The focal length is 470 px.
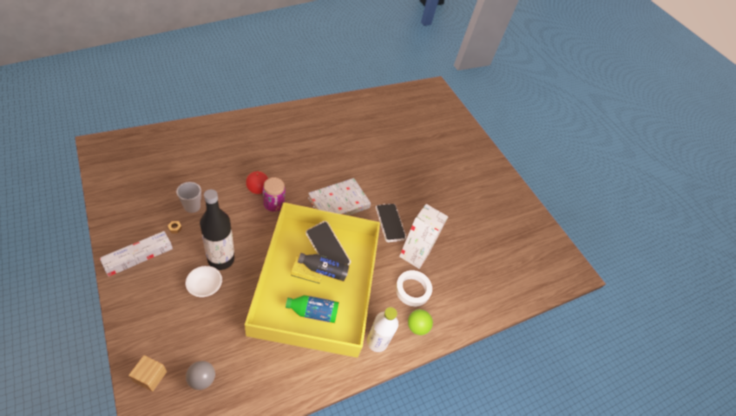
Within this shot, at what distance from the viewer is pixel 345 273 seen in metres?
1.30

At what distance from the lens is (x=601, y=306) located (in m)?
2.30

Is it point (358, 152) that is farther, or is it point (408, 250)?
point (358, 152)

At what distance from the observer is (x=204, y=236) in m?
1.21

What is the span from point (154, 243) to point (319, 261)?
0.47 m

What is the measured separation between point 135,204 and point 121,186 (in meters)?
0.09

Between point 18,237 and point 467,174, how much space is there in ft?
6.29

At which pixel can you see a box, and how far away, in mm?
(423, 236), 1328 mm

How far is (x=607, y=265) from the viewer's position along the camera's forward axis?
8.077ft

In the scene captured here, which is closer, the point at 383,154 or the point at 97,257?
the point at 97,257

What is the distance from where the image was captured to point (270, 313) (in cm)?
127.4

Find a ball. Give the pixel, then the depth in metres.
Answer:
(200, 375), 1.089 metres

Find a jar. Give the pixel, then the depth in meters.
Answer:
(273,194), 1.409 meters

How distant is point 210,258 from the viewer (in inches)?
50.65

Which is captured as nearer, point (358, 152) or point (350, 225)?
point (350, 225)

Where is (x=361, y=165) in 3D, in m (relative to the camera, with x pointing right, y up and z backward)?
(-0.023, 0.153, -1.665)

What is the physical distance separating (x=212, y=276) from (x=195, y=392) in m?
0.31

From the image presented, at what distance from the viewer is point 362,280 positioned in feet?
4.53

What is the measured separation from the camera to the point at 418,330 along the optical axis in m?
1.27

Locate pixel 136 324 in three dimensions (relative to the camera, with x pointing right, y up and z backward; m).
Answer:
(-0.595, -0.300, -1.200)
